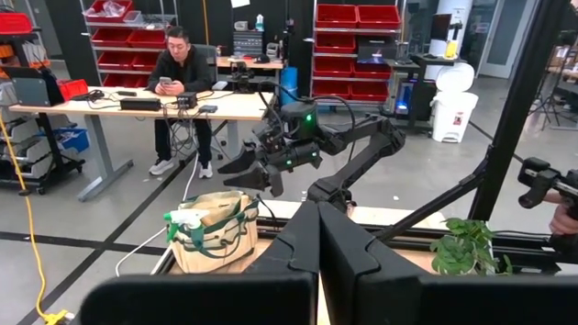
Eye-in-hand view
[INFO] farthest of the spot at [548, 101] and the spot at [61, 214]: spot at [548, 101]
[INFO] farthest of the spot at [566, 54] and the spot at [237, 118]: spot at [566, 54]
[INFO] farthest of the spot at [400, 153] and the spot at [65, 117]: spot at [400, 153]
[INFO] the spot at [31, 55] range from camera (metres): 2.30
[INFO] Distance (the spot at [65, 117], the spot at [61, 214]) (metres): 1.09
[INFO] Euclidean distance the spot at [31, 55] to the spot at [566, 54] (metres): 6.53
[INFO] est. distance the spot at [237, 118] to the spot at [548, 101] (metres): 5.14
